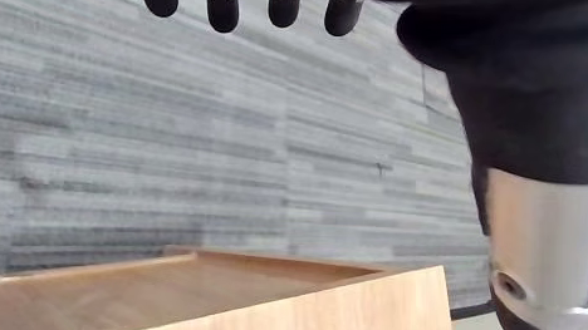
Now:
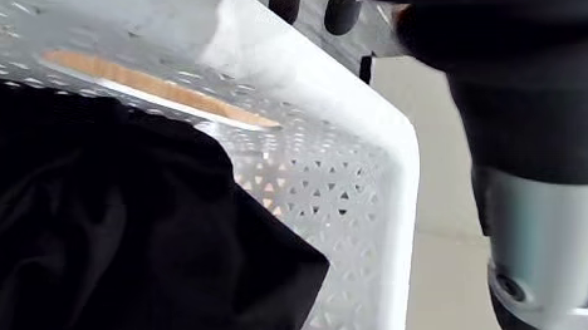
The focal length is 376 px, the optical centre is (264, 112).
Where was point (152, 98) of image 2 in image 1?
out of view
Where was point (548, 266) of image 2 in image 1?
moved
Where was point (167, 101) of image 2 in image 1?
out of view
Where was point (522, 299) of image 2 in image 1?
on the gripper
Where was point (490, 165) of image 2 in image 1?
on the gripper
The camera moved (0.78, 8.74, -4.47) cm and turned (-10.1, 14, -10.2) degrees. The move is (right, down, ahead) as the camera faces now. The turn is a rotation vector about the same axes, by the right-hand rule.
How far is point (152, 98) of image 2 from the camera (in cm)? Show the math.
Same point in image 1: out of view, so can't triangulate
Depth ≈ 14.3 cm
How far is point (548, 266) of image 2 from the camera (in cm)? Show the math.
Same point in image 1: it moved, so can't triangulate
Depth ≈ 7.1 cm
